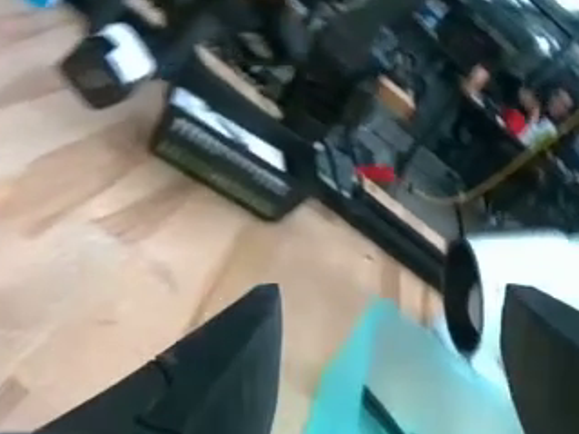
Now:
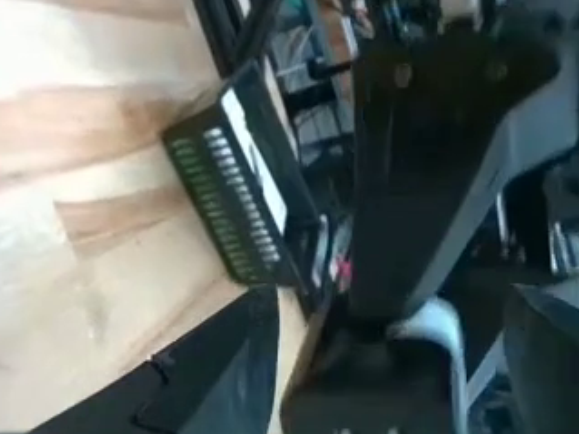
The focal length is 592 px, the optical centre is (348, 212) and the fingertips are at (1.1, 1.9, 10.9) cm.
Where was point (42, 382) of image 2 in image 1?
[140, 324]
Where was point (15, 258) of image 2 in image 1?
[84, 260]
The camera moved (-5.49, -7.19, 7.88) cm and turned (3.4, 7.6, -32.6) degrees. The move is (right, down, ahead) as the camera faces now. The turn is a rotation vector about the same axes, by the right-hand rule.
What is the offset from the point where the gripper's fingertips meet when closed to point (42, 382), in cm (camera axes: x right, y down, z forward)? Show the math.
Match in image 1: (140, 324)
Lens distortion: small
Without the rotation = (140, 324) rotated by (-3.4, -7.6, 32.6) degrees = (9, 205)
Shift in y = 205 − 382 = -177 px
Pixels from centre = 205 − 212 = -7 px
Depth = (focal length × move down − pixels from centre × move ahead) ÷ shift = (592 × (-7.19) − (-7) × 7.88) ÷ (-177) = (-4256.48 − (-55.16)) ÷ (-177) = -4201.32 ÷ (-177) = 23.7 cm
Right of the camera ≈ -12.4 cm
Down from the camera ≈ 6.9 cm
From the fingertips = (right, down, depth) − fingertips = (-12.4, 6.9, 23.7) − (1.1, 1.9, 10.9) = (-13.5, 5.0, 12.8) cm
Would closing now pinch that exact spot? no
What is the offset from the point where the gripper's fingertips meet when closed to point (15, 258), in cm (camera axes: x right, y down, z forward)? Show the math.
Match in image 1: (84, 260)
Lens distortion: small
Without the rotation = (84, 260) rotated by (-3.4, -7.6, 32.6) degrees = (-5, 115)
Shift in y = 115 − 258 = -143 px
Pixels from centre = 115 − 212 = -97 px
Depth = (focal length × move down − pixels from centre × move ahead) ÷ shift = (592 × (-7.19) − (-97) × 7.88) ÷ (-143) = (-4256.48 − (-764.36)) ÷ (-143) = -3492.12 ÷ (-143) = 24.4 cm
Right of the camera ≈ -13.8 cm
Down from the camera ≈ 2.0 cm
From the fingertips = (right, down, depth) − fingertips = (-13.8, 2.0, 24.4) − (1.1, 1.9, 10.9) = (-14.9, 0.1, 13.5) cm
Would closing now pinch that exact spot? no
